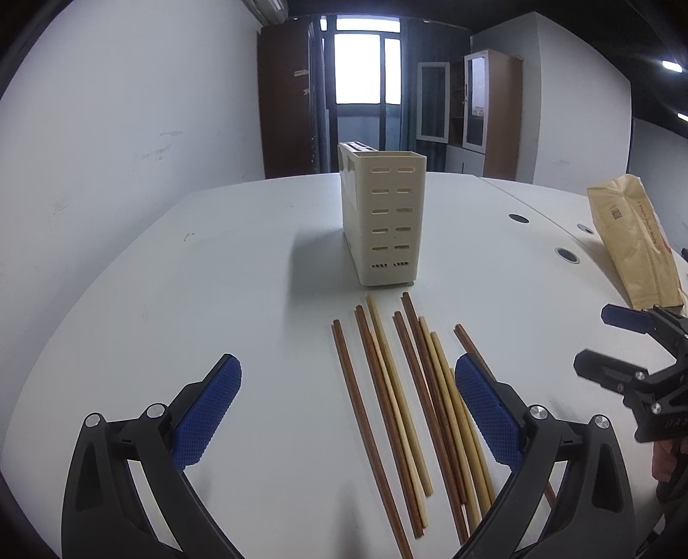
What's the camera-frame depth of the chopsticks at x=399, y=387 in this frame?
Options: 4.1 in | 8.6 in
8.6 in
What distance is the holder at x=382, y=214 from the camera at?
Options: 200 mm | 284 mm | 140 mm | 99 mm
284 mm
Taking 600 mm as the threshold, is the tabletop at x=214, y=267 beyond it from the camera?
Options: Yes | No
No
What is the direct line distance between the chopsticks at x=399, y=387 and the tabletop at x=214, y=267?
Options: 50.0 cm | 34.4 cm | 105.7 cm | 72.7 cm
34.4 cm
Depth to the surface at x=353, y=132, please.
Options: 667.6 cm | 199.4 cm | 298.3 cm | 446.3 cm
298.3 cm
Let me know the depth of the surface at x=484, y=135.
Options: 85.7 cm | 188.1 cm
188.1 cm
